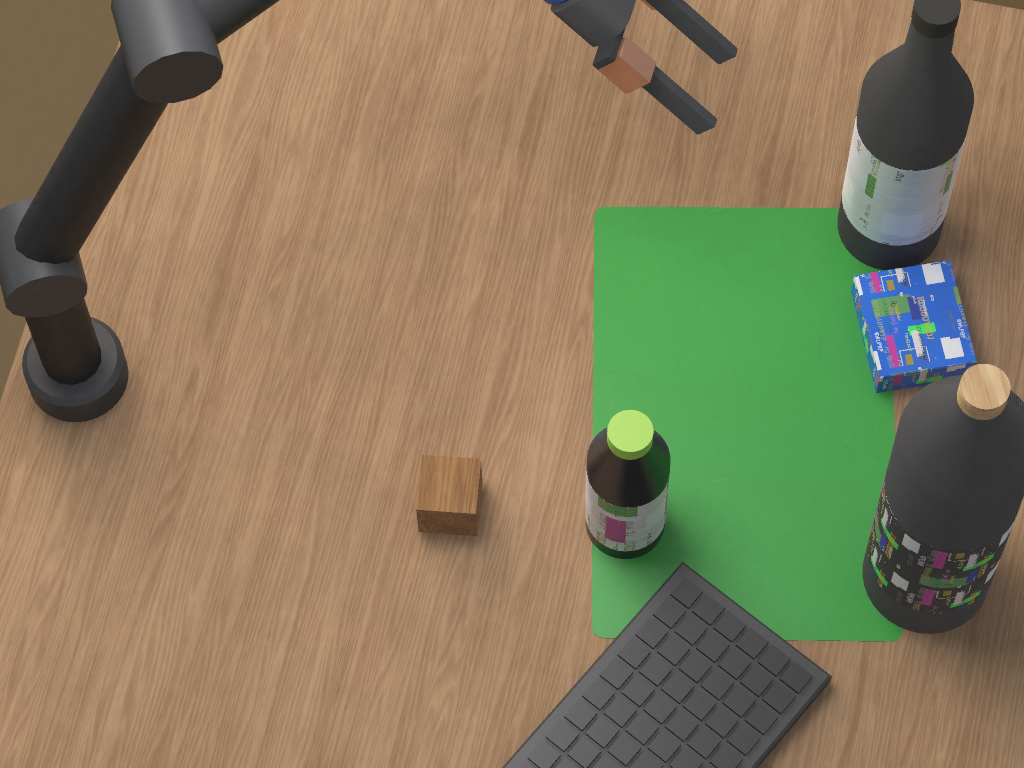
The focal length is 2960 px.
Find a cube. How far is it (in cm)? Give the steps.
Position in the image: (449, 495)
Edges: (446, 533), (451, 457)
Size in the image = √((451 − 446)² + (533 − 457)²) = 76 px
True size ≈ 5.4 cm
Distance = focal length × true size ÷ size in the image = 2960 × 5.4 ÷ 76 = 210.3 cm
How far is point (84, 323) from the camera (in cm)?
202.3
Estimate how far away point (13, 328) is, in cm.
319.1
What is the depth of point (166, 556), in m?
2.064
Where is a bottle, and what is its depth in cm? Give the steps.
Position in the image: (627, 486)
Edges: (586, 481), (667, 487)
Size in the image = √((667 − 586)² + (487 − 481)²) = 81 px
True size ≈ 5.4 cm
Distance = focal length × true size ÷ size in the image = 2960 × 5.4 ÷ 81 = 197.3 cm
